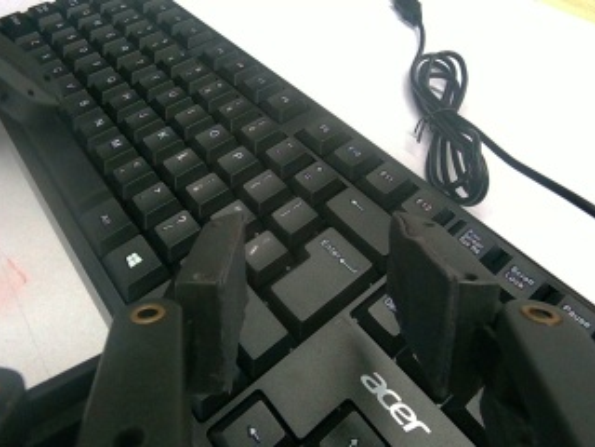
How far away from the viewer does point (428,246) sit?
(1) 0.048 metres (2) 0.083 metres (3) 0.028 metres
2
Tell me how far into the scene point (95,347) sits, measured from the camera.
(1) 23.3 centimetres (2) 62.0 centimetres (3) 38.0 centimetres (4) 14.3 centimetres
4
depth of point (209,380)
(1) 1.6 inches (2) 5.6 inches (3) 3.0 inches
3
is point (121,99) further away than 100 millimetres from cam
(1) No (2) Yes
2
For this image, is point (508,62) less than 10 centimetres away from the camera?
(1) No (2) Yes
1
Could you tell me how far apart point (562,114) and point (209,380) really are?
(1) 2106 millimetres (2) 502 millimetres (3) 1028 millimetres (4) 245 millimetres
4
